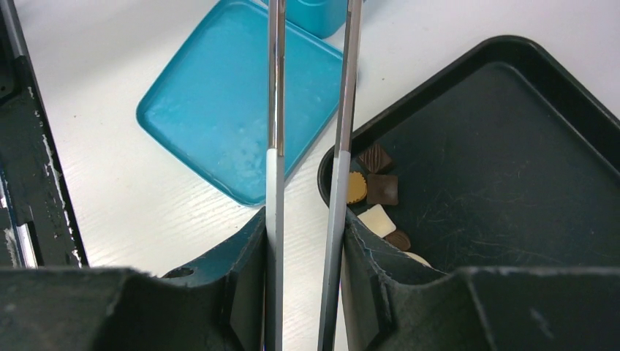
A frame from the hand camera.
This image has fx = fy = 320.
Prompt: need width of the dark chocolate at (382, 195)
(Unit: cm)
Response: approximately 2.6 centimeters

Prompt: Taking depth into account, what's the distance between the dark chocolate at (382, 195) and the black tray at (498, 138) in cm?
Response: approximately 12.4 centimeters

